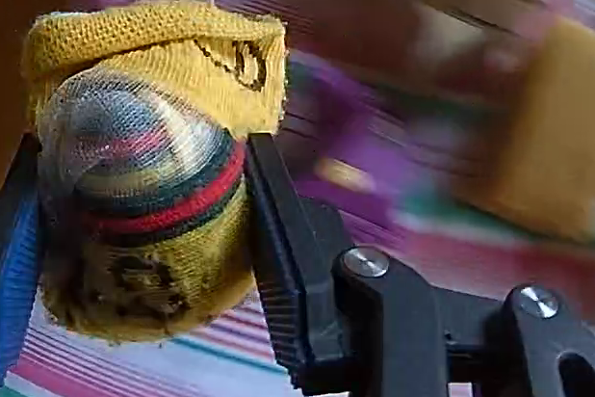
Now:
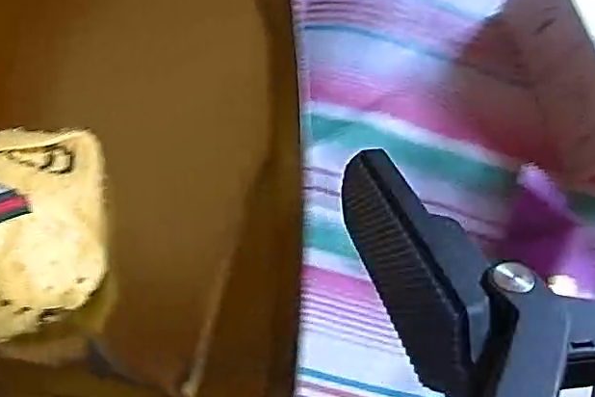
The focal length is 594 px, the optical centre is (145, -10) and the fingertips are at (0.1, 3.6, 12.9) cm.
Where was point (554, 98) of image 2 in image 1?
[382, 4]
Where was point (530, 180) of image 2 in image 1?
[326, 76]
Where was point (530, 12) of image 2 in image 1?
out of view
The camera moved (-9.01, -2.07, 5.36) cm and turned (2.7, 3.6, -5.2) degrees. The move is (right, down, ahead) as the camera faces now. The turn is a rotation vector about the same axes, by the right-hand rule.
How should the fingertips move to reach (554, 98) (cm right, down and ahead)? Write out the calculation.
In image 1: (382, 4)
Lens distortion: too large to triangulate
Estimated depth ≈ 22.1 cm
Right of the camera ≈ 18.7 cm
Down from the camera ≈ 4.9 cm
From the fingertips = (right, down, depth) - fingertips = (18.7, 4.9, 22.1) - (0.1, 3.6, 12.9) = (18.6, 1.3, 9.2) cm
Between the fingers? no
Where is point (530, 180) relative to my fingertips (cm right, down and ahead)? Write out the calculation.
In image 1: (326, 76)
Lens distortion: too large to triangulate
Estimated depth ≈ 18.3 cm
Right of the camera ≈ 14.7 cm
Down from the camera ≈ 7.2 cm
From the fingertips = (right, down, depth) - fingertips = (14.7, 7.2, 18.3) - (0.1, 3.6, 12.9) = (14.6, 3.6, 5.4) cm
Between the fingers? no
